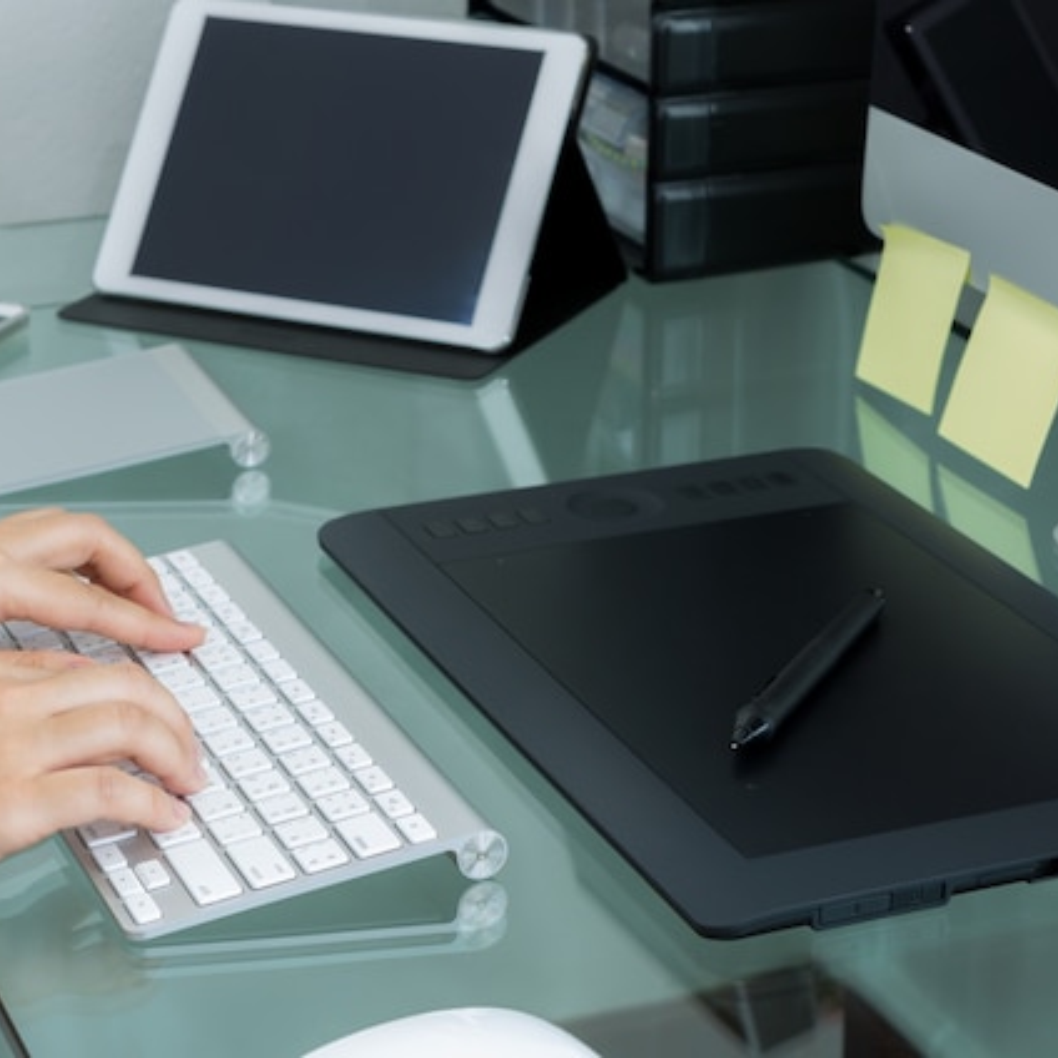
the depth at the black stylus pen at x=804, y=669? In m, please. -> 1.25 m
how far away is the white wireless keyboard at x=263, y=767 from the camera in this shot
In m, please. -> 1.21 m
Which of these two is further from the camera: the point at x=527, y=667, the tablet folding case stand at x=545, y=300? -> The tablet folding case stand at x=545, y=300
